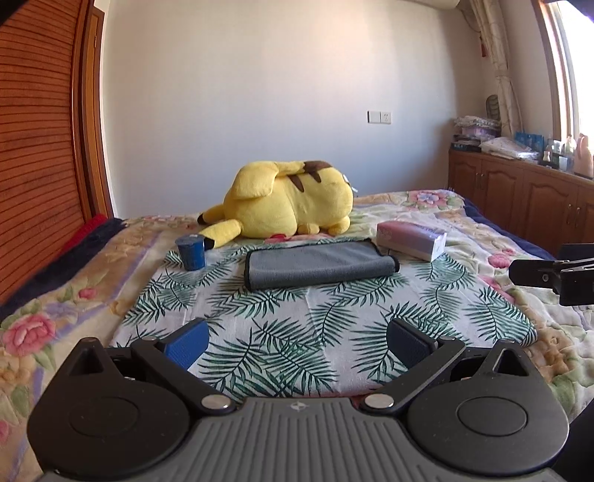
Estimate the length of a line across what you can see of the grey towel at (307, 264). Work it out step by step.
Physical size ≈ 27.1 cm
Edges: (245, 271), (392, 256)
Apparent size = √((392 - 245)² + (271 - 256)²) = 148 px
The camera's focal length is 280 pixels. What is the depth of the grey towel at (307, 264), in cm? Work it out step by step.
Depth = focal length · physical size / apparent size = 280 · 27.1 / 148 = 51.3 cm
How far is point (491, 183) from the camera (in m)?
1.32
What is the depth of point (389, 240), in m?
0.61
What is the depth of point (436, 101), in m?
1.55
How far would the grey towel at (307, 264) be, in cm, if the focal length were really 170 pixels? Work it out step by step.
Depth = focal length · physical size / apparent size = 170 · 27.1 / 148 = 31.1 cm
